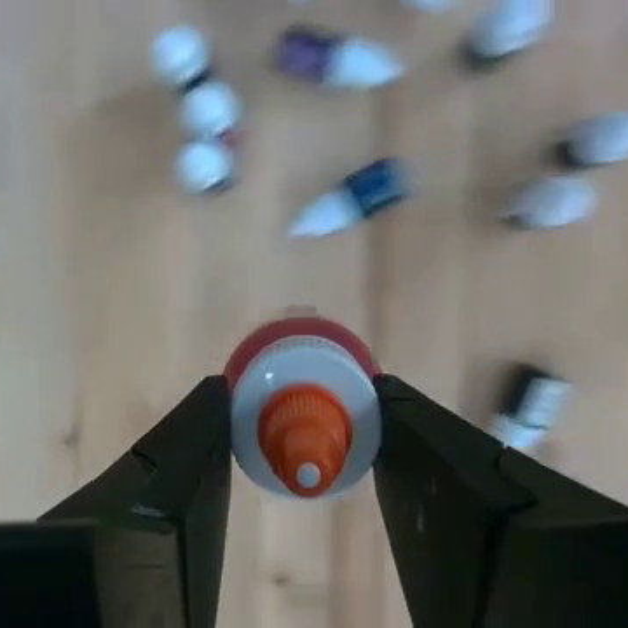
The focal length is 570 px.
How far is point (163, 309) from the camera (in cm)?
25.9
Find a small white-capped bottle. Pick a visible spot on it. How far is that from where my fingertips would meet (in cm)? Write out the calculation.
Where the fingertips would meet: pixel (310, 408), depth ≈ 10.9 cm
Small white-capped bottle: pixel (557, 201), depth ≈ 20.0 cm
Ahead = object depth − fingertip depth = 20.0 − 10.9 = 9.1 cm
Right of the fingertips ≈ 9.6 cm
Down from the fingertips ≈ -5.7 cm
Total distance = √(ahead² + right² + down²) = √(9.1² + 9.6² + (-5.7)²) = 14.4 cm
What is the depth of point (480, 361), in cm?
24.6
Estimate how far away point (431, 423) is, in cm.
8.6
